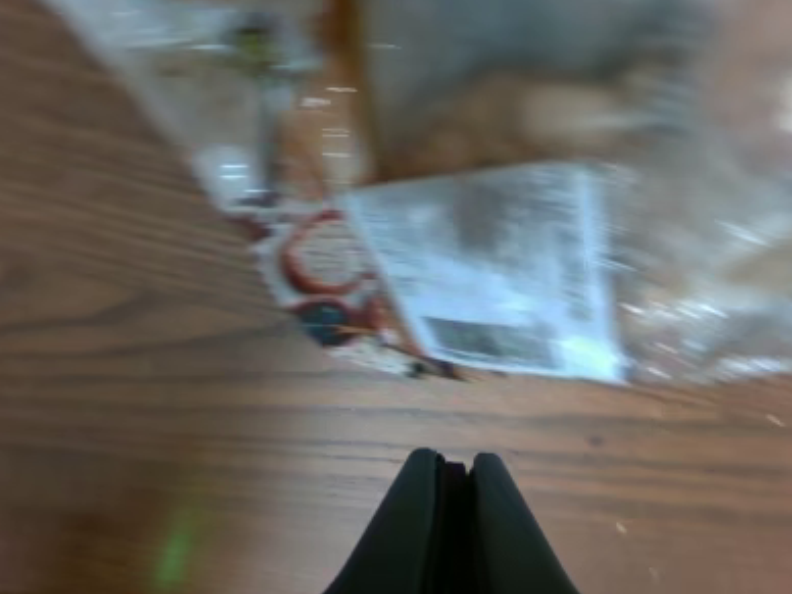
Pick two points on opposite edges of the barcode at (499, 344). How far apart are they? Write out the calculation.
Actual span ≈ 2.2 cm
Opposite edges: (435, 337), (551, 350)
Span in pixels = √((551 − 435)² + (350 − 337)²) = 117 px
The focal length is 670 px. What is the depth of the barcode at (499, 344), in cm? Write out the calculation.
Depth = focal length × actual span ÷ span in pixels = 670 × 2.2 ÷ 117 = 12.6 cm
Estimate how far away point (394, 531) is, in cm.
6.9
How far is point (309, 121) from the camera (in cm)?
9.8
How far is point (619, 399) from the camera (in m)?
0.174
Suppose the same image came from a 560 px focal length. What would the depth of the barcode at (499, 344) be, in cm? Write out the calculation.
Depth = focal length × actual span ÷ span in pixels = 560 × 2.2 ÷ 117 = 10.5 cm
